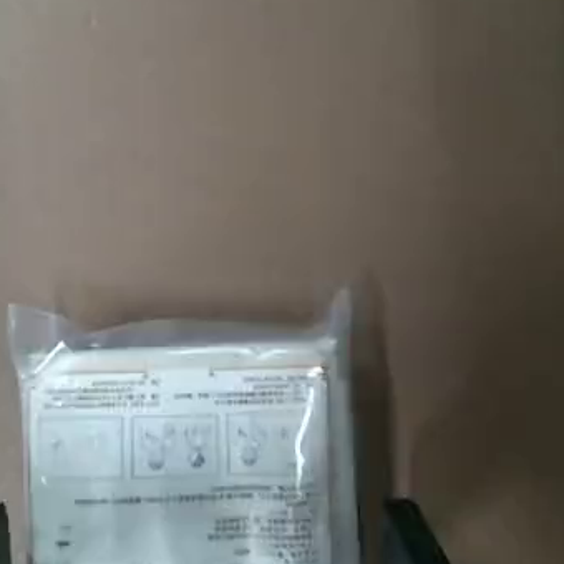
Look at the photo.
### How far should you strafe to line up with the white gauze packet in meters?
0.003 meters to the left

